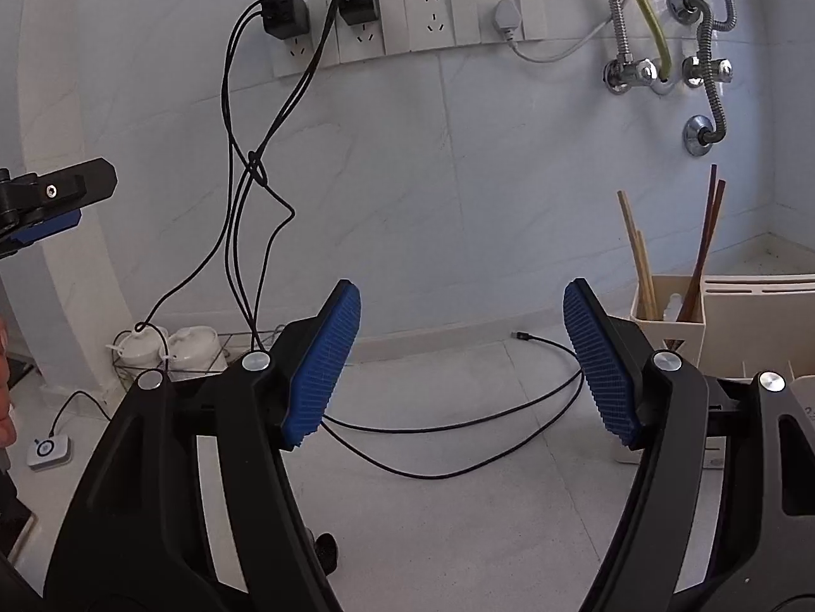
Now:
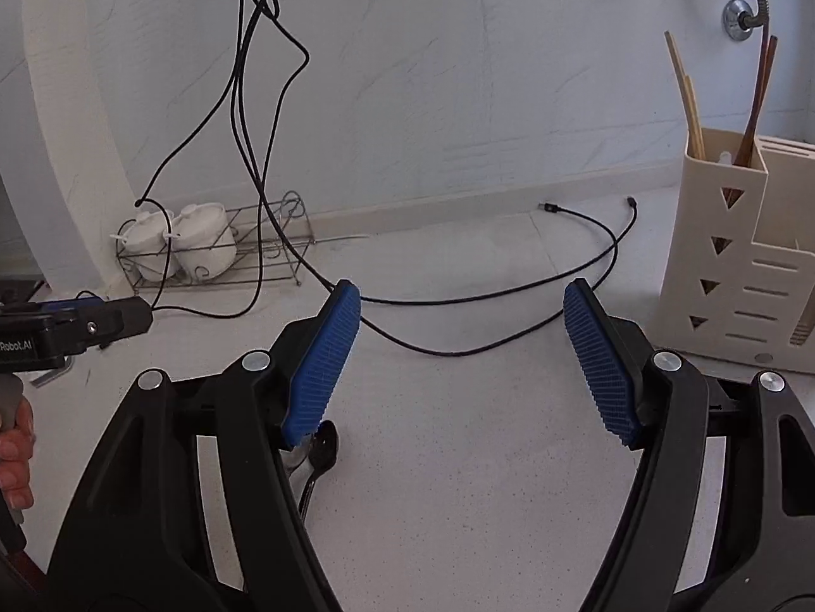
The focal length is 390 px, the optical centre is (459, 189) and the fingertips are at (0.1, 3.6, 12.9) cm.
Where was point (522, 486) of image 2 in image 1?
[498, 585]
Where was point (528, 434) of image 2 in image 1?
[502, 542]
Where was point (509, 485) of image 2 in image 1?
[487, 584]
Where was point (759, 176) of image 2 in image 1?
[698, 327]
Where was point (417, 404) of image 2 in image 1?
[402, 520]
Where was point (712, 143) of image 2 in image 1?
[663, 288]
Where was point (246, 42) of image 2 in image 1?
[238, 202]
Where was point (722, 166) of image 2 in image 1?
[663, 323]
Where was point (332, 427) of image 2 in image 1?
[331, 538]
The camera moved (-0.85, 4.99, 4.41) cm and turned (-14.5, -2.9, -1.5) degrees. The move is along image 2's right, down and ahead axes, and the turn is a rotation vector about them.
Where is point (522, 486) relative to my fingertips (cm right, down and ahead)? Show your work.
Same point in image 1: (498, 585)
Lens distortion: too large to triangulate
Depth ≈ 19.5 cm
Right of the camera ≈ 4.0 cm
Down from the camera ≈ 19.2 cm
From the fingertips = (right, down, depth) - fingertips = (4.0, 19.2, 19.5) - (0.1, 3.6, 12.9) = (3.9, 15.6, 6.6) cm
Would closing now pinch that exact spot? no
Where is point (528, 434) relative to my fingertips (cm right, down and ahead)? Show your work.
Same point in image 1: (502, 542)
Lens distortion: too large to triangulate
Depth ≈ 23.3 cm
Right of the camera ≈ 4.8 cm
Down from the camera ≈ 17.3 cm
From the fingertips = (right, down, depth) - fingertips = (4.8, 17.3, 23.3) - (0.1, 3.6, 12.9) = (4.7, 13.7, 10.4) cm
Would closing now pinch that exact spot? no
